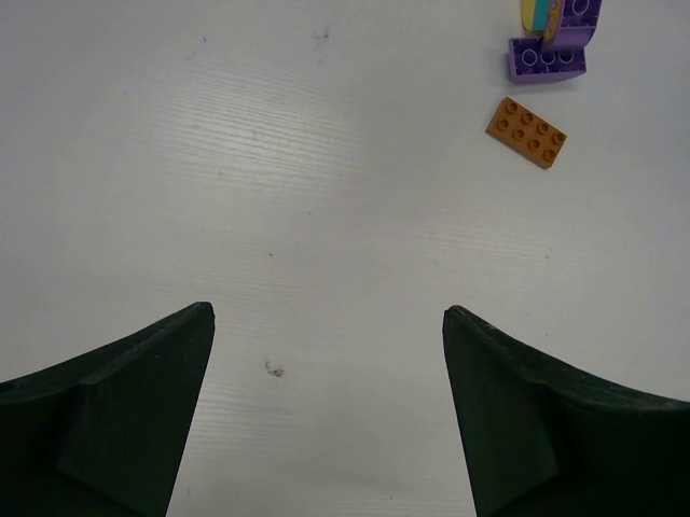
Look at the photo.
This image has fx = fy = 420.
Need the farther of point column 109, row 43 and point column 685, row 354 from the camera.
point column 685, row 354
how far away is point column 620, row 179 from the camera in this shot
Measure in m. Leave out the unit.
0.370
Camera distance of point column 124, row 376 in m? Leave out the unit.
0.089
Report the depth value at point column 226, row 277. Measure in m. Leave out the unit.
0.331
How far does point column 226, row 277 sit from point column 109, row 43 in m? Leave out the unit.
0.199
